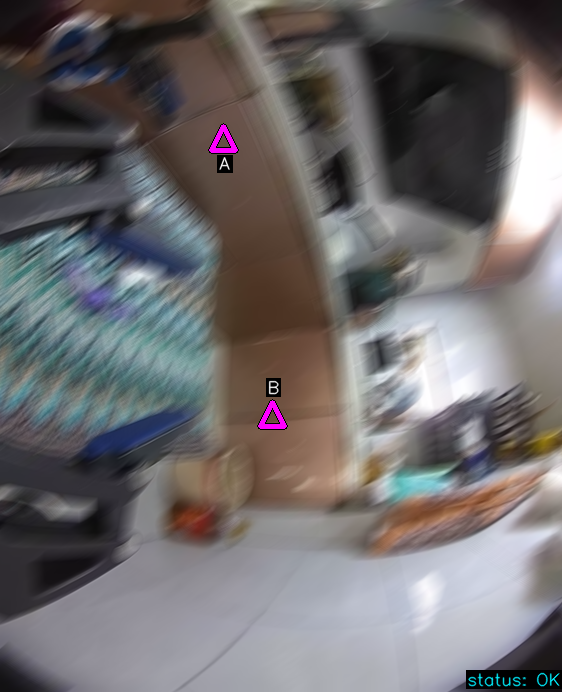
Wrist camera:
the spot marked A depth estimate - 52 centimetres
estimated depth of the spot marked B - 133 centimetres
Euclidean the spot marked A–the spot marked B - 120 centimetres
